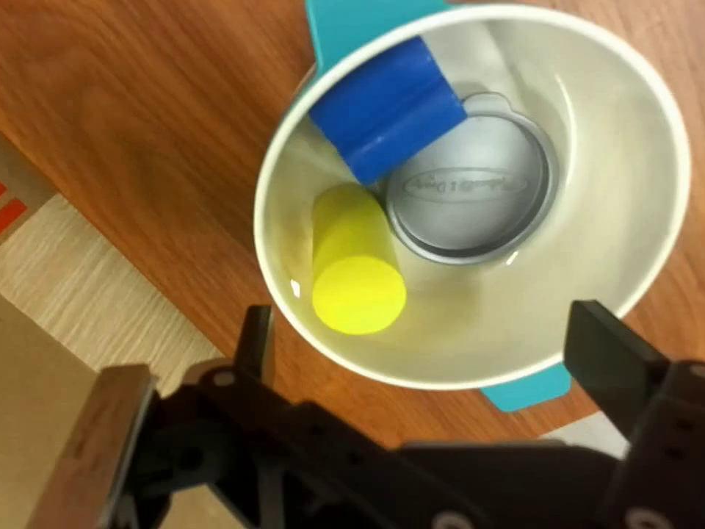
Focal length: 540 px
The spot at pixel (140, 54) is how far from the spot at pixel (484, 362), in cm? roughly 16.5cm
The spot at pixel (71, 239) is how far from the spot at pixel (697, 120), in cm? roughly 26.5cm
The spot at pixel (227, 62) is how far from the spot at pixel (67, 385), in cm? roughly 14.3cm
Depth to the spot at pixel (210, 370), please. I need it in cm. roughly 11.4cm
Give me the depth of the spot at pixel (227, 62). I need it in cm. roughly 19.4cm
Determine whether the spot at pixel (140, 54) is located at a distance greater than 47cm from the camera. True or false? false
